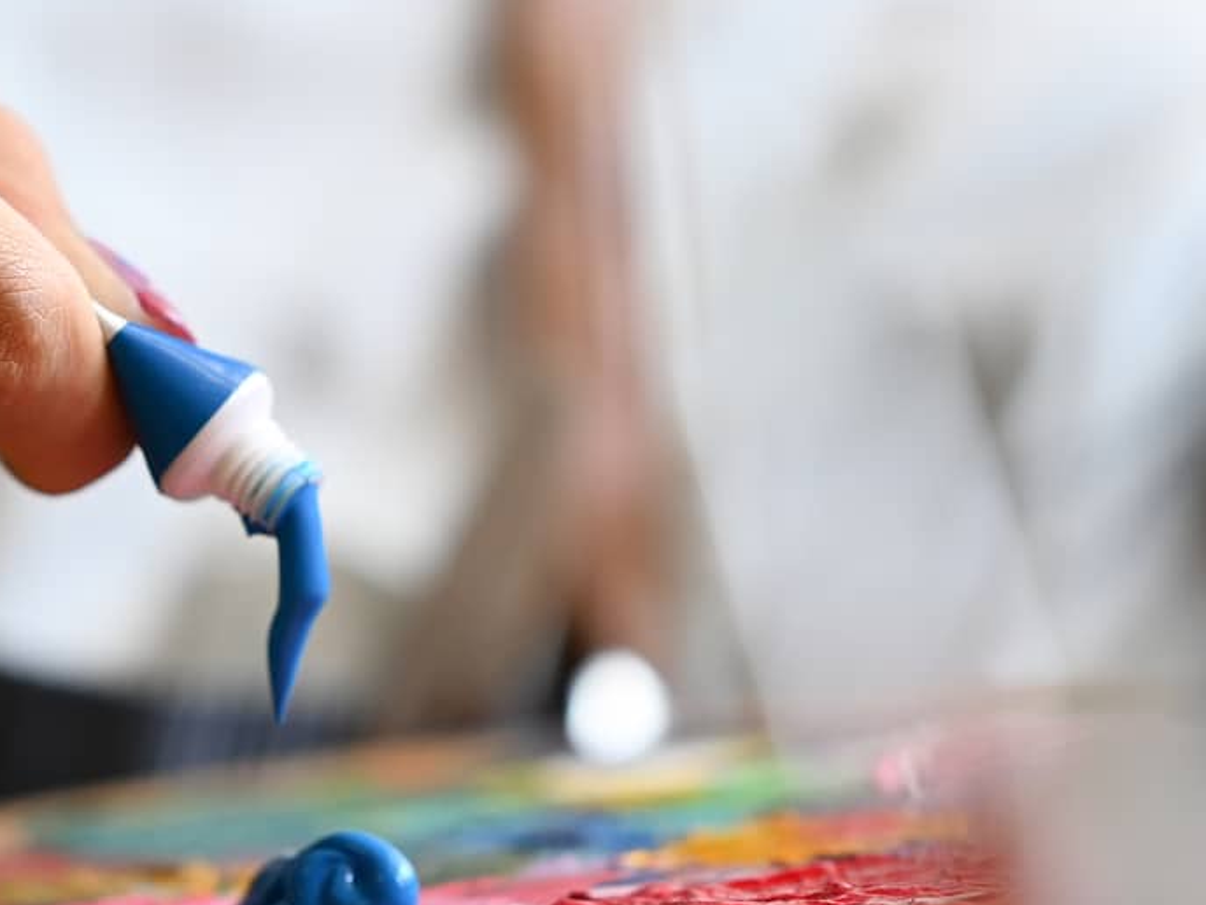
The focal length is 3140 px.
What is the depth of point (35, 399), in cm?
42.4
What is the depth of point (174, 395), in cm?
43.2
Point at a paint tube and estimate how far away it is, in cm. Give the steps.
Location: (228, 465)
Opposite edges: (102, 307), (309, 644)
Size in the image = √((309 − 102)² + (644 − 307)²) = 395 px
Real size ≈ 5.5 cm
Depth = focal length × real size / size in the image = 3140 × 5.5 / 395 = 43.7 cm
